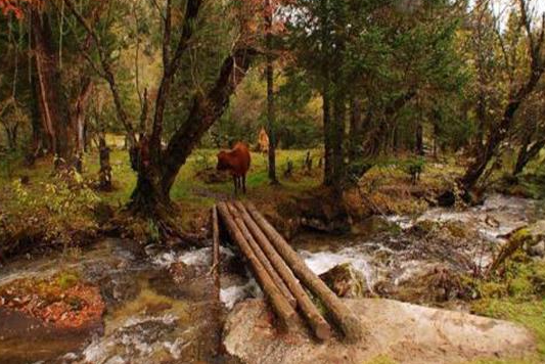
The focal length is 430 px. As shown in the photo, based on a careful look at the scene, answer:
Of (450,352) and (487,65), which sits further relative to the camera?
(487,65)

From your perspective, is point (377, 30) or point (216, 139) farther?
point (216, 139)

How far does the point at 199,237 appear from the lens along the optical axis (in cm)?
957

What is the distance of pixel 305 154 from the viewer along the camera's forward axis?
19.6 metres

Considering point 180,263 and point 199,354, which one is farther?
point 180,263

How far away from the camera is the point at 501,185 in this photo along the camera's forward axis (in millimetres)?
16291

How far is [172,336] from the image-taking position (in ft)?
19.0

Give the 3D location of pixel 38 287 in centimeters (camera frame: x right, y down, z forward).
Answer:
(-361, 163, 649)

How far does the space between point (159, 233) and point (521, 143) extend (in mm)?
13064

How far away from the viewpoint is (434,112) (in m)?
12.8

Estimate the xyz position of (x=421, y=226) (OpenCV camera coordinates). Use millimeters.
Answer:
(3806, 1132, 10999)

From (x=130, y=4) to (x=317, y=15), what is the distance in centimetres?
511

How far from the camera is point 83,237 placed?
9.01m

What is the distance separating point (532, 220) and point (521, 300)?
776cm

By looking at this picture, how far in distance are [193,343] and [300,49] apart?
8.11 m

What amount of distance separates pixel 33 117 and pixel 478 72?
1648 cm

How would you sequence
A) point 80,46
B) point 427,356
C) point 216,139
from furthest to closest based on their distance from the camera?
point 216,139
point 80,46
point 427,356

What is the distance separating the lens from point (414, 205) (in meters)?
12.0

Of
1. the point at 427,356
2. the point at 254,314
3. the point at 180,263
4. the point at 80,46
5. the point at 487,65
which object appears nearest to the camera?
the point at 427,356

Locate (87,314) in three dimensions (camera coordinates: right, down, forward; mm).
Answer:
(-2712, 1939, 6191)

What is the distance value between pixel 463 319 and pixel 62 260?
7027 mm

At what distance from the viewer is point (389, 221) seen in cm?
1205

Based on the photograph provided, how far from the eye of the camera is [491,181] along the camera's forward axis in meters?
15.6
